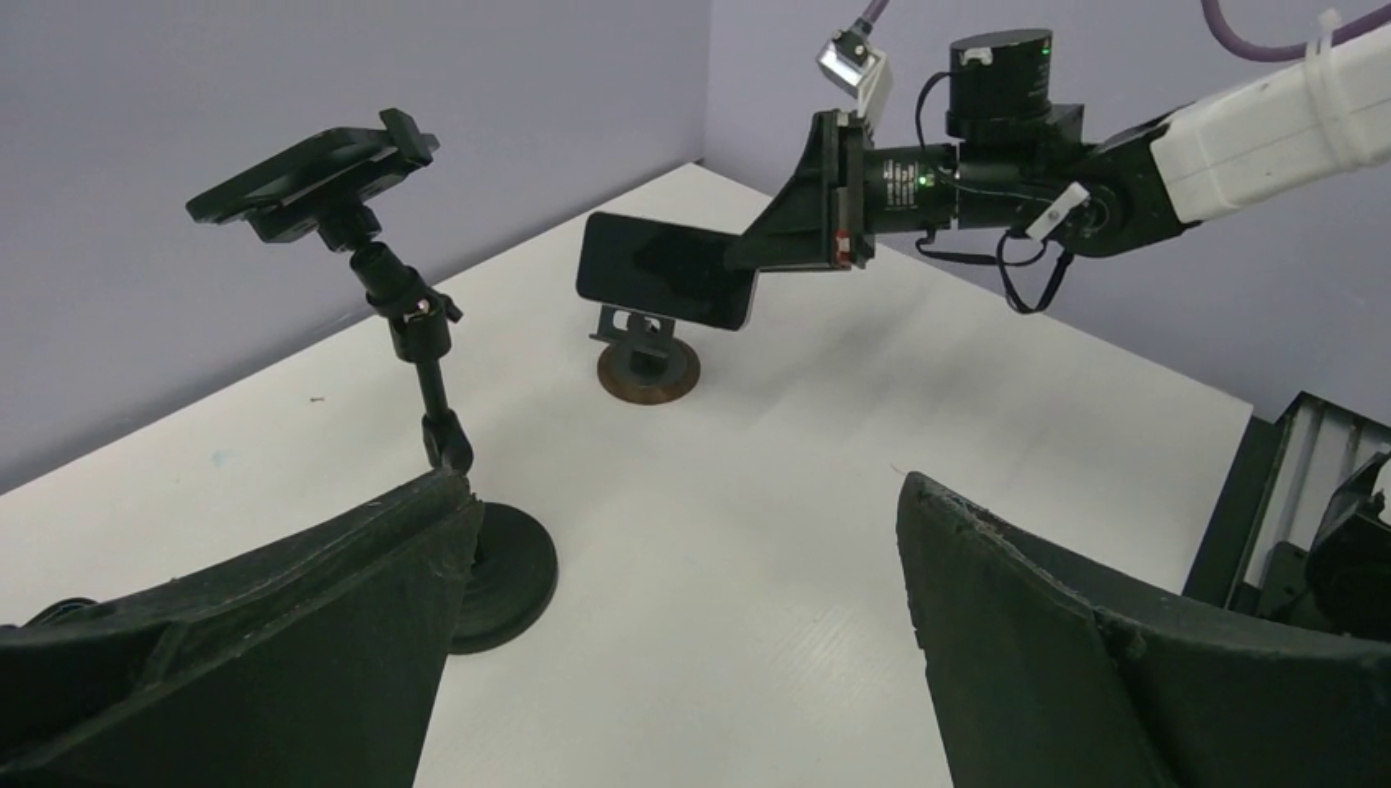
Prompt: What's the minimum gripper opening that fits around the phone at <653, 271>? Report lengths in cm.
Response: 6.9 cm

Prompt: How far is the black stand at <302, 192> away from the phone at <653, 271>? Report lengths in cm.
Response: 27.6 cm

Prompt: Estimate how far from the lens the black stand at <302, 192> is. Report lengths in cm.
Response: 29.9 cm

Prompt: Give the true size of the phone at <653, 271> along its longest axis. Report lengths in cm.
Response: 13.9 cm

